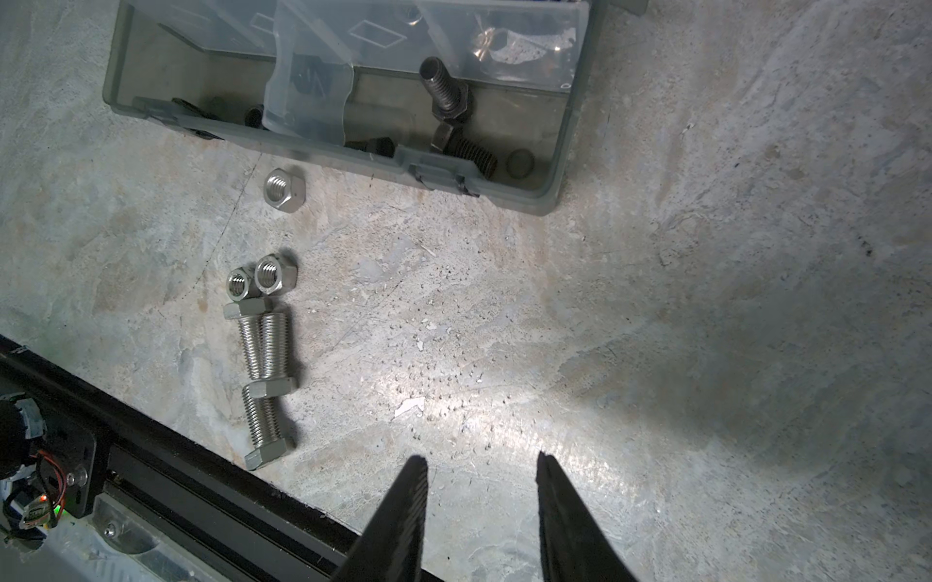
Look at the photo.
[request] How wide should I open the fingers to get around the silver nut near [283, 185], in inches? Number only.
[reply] 1.1
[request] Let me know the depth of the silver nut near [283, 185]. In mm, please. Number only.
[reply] 220
